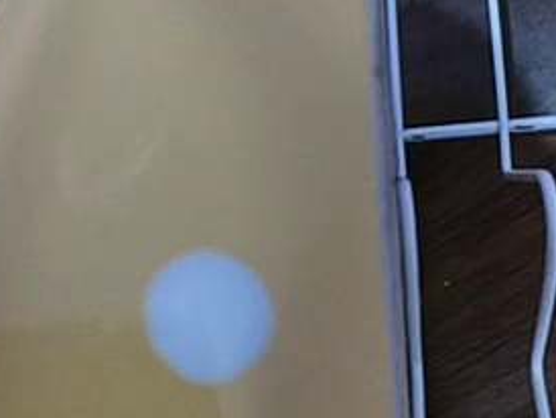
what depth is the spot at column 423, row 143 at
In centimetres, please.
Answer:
21.1 cm
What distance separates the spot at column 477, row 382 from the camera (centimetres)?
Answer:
20.4 cm
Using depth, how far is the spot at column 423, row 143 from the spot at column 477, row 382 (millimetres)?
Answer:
77 mm
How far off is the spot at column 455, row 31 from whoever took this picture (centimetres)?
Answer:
20.5 cm
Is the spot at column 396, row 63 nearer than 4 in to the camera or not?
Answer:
nope
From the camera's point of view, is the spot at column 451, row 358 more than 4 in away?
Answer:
yep
